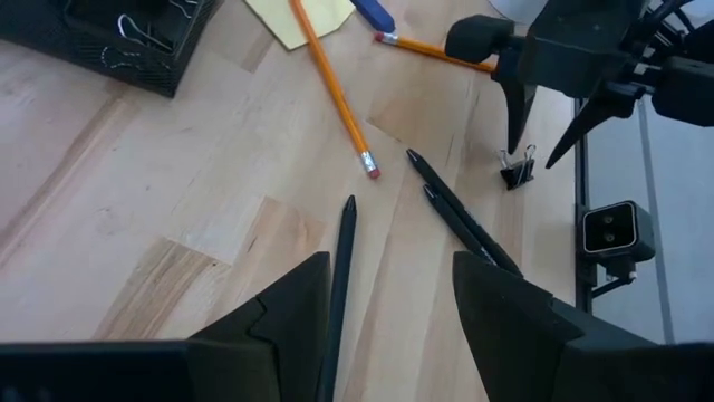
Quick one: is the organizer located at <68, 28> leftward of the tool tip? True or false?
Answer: True.
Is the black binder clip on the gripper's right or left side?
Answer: right
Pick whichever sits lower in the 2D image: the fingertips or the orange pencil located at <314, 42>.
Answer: The fingertips.
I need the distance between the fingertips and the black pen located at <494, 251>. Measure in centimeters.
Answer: 19.7
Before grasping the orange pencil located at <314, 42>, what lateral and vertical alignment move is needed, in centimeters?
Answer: 4.7 to the left, then 7.8 up
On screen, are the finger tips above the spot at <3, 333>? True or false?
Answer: True.
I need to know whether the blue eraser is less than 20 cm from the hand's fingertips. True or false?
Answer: False.
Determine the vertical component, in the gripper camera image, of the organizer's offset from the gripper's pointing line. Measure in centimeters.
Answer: 7.7 up
